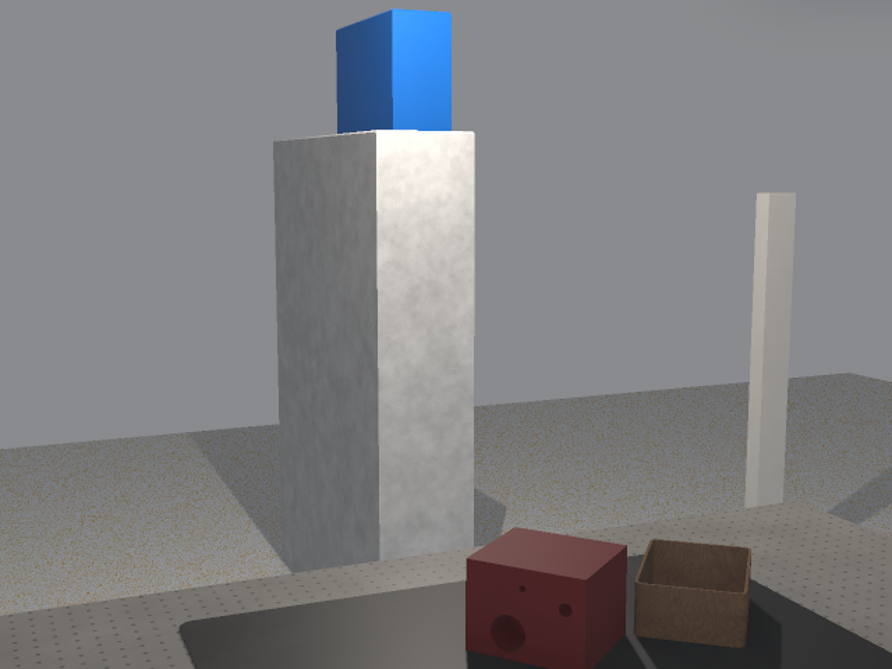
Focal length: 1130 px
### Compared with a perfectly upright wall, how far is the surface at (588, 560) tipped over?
roughly 90°

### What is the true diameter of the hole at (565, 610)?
roughly 9 millimetres

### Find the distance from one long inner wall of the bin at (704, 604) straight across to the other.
roughly 70 millimetres

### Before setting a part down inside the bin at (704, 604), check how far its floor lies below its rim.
roughly 35 millimetres

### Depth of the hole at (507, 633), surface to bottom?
roughly 30 millimetres

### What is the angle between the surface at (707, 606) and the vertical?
roughly 0°

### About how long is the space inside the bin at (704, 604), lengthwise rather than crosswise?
roughly 94 millimetres

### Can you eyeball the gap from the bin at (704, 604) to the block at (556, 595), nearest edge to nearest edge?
roughly 6 millimetres

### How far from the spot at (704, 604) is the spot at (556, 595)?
roughly 112 millimetres

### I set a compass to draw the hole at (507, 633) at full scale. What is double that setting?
roughly 25 millimetres

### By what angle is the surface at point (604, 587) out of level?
roughly 90°

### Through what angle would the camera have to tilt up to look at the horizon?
roughly 8°

